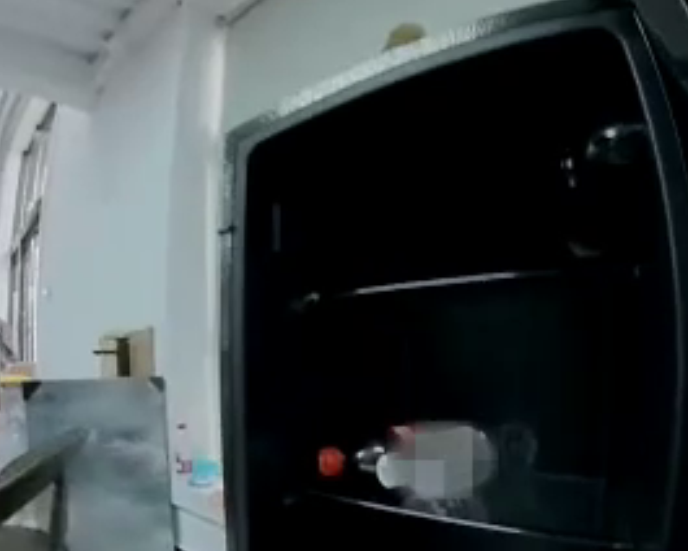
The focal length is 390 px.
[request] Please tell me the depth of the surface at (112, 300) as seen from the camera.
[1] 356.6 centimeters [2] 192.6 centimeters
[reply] [2]
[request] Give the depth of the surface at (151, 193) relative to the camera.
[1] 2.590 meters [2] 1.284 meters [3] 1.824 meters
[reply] [3]
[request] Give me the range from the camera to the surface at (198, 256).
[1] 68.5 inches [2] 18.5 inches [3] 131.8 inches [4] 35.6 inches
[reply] [1]
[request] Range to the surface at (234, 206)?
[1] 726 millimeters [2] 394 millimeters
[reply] [2]
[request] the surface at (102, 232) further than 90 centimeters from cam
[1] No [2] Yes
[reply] [2]
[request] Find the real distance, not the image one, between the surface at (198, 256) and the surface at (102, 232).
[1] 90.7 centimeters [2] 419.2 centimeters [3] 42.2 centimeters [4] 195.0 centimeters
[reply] [1]
